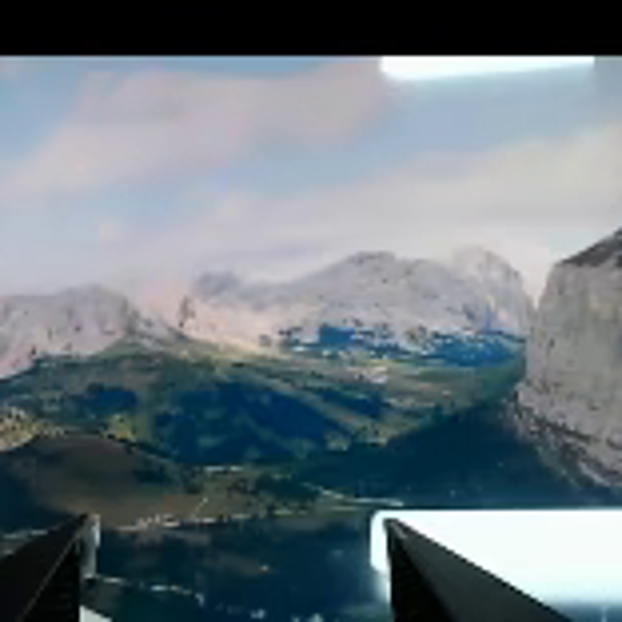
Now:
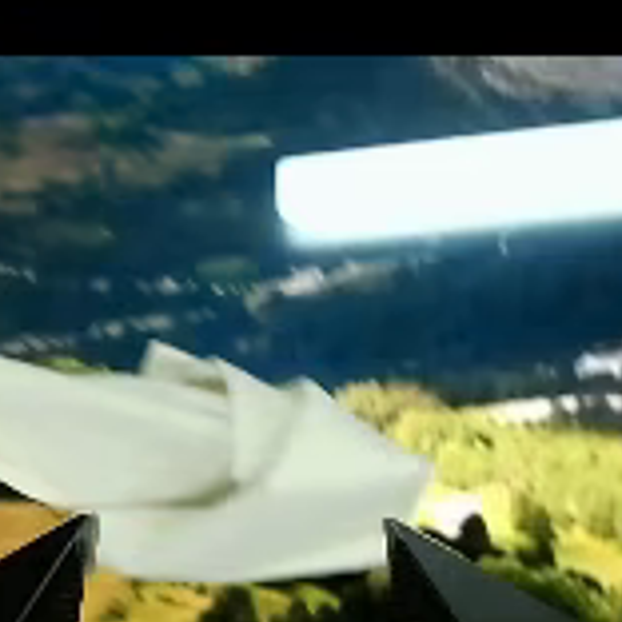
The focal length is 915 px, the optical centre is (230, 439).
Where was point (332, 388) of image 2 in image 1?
out of view
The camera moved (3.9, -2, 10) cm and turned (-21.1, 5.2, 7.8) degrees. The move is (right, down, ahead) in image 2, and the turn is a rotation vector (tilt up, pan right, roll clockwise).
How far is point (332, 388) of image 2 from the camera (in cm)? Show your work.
In image 1: out of view, so can't triangulate
Depth by eye: about 45.8 cm
